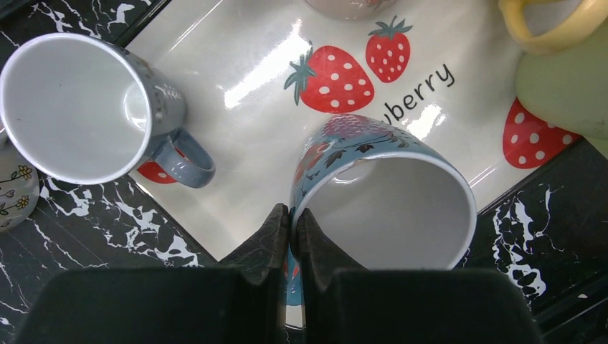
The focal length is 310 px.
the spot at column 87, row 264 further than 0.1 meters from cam Yes
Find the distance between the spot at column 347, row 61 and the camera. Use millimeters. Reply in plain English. From the lens, the spot at column 347, row 61 is about 222 millimeters away.
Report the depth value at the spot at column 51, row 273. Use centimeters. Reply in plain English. The distance from the camera to the spot at column 51, row 273 is 26.1 centimeters.
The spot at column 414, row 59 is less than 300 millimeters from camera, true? Yes
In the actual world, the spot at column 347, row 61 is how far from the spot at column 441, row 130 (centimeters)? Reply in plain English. Going straight from the spot at column 347, row 61 to the spot at column 441, row 130 covers 8.8 centimeters.
